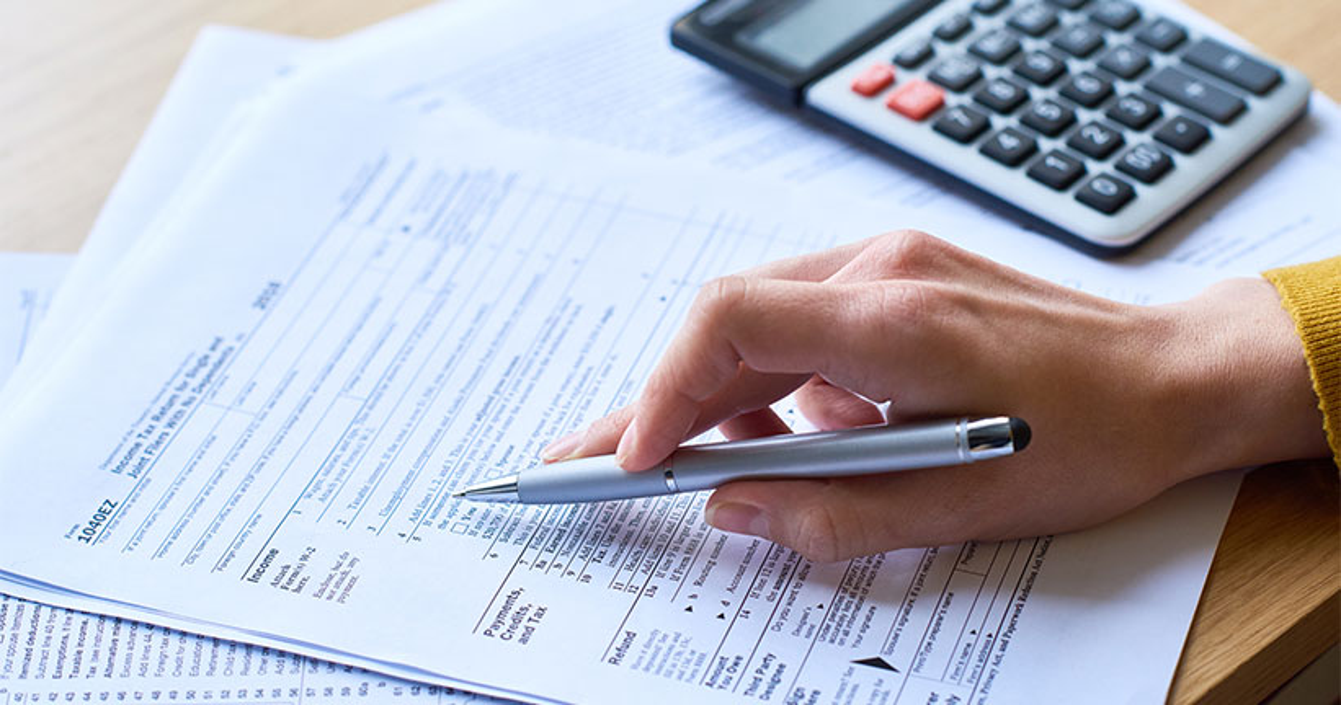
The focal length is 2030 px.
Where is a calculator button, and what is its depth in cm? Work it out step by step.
Position in the image: (1196, 95)
Edge pixels: (1152, 77), (1242, 111)
Span in pixels = √((1242 - 1152)² + (111 - 77)²) = 96 px
Physical span ≈ 2.7 cm
Depth = focal length × physical span / span in pixels = 2030 × 2.7 / 96 = 57.1 cm
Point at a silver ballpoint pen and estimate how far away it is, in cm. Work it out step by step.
Position in the image: (761, 461)
Edge pixels: (453, 495), (1026, 431)
Span in pixels = √((1026 - 453)² + (495 - 431)²) = 577 px
Physical span ≈ 12.9 cm
Depth = focal length × physical span / span in pixels = 2030 × 12.9 / 577 = 45.4 cm
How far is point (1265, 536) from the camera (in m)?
0.46
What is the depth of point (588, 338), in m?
0.52
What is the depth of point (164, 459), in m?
0.49
